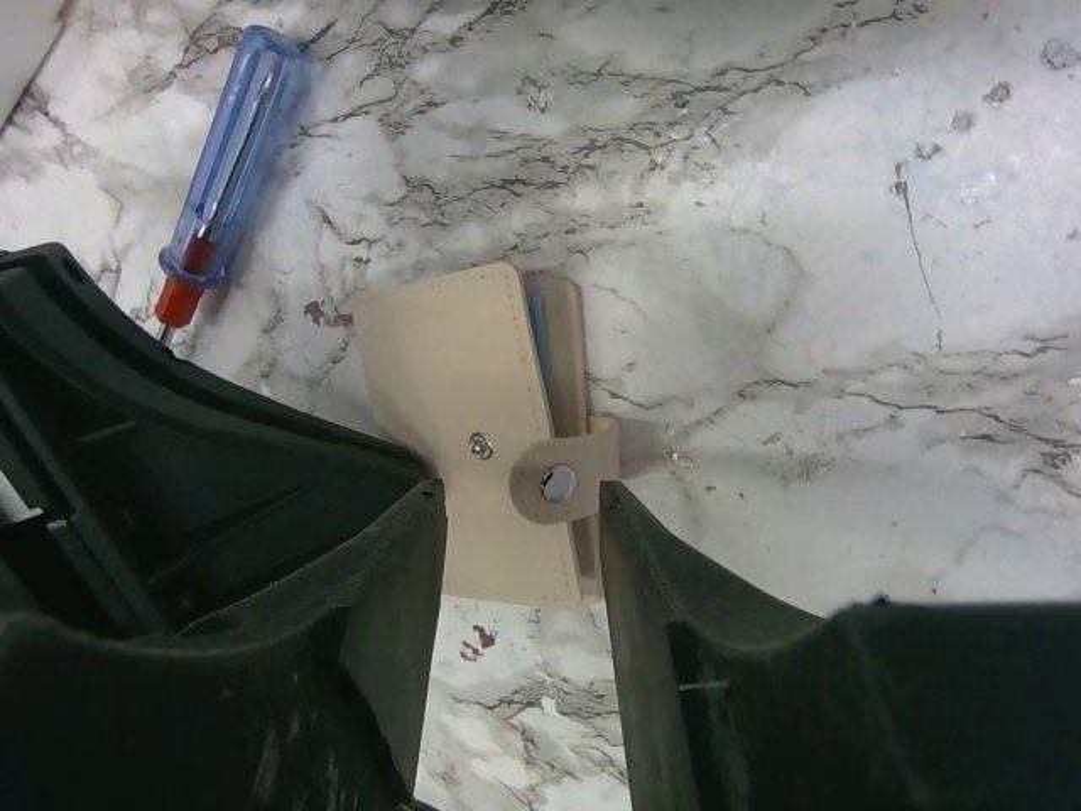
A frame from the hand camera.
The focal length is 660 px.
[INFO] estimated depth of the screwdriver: 22.5 cm
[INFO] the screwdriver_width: 2.6 cm
